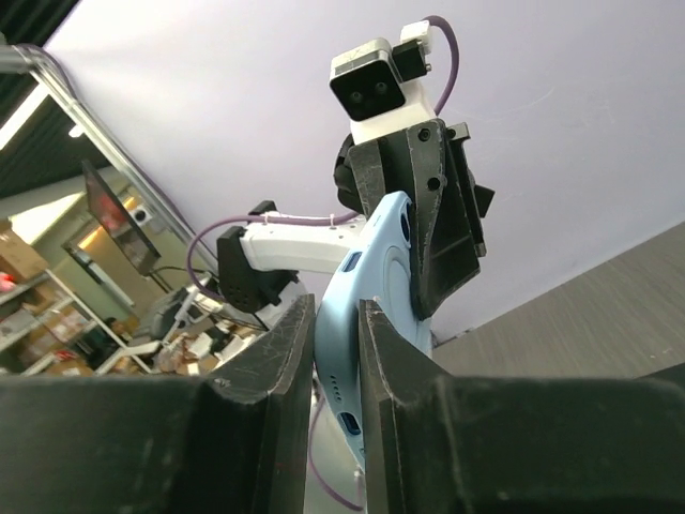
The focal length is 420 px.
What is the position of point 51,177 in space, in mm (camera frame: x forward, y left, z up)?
(4342, 3060, 830)

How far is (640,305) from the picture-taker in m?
0.605

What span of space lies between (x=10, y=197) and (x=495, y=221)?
15.556 ft

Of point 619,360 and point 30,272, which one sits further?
point 30,272

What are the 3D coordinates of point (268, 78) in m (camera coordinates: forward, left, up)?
(0.754, 0.138, 0.321)

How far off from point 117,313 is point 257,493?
547.5 cm

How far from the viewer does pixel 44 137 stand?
12.428 ft

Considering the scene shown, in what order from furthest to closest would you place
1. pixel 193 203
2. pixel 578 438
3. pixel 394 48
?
pixel 193 203, pixel 394 48, pixel 578 438

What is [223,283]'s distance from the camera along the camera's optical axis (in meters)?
0.532

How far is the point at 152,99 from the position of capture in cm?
80.5

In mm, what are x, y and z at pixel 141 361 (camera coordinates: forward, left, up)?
(4110, 1998, -1034)

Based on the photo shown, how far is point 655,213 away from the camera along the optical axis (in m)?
0.749

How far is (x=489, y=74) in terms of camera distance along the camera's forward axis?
2.309ft

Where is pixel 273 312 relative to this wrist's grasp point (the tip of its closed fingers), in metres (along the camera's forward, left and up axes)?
(0.401, 0.090, -0.055)

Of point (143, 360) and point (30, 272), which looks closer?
point (30, 272)

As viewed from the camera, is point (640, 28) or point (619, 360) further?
point (640, 28)

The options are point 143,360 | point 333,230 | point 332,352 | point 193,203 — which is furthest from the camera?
point 143,360

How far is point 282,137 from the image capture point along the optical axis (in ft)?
2.609

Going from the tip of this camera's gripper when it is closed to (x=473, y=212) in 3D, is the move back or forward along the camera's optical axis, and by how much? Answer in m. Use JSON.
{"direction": "forward", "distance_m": 0.126}

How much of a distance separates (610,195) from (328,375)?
31.56 inches

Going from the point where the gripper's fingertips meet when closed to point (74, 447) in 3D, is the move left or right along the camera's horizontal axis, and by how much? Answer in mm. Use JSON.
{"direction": "left", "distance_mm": 17}

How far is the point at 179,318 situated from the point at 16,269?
3.574 metres

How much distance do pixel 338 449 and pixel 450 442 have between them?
833 mm

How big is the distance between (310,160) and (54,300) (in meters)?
3.872

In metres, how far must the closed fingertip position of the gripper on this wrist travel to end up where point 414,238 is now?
0.098

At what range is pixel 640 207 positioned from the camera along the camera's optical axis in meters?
0.749

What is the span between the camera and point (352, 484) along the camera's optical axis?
27.09 inches
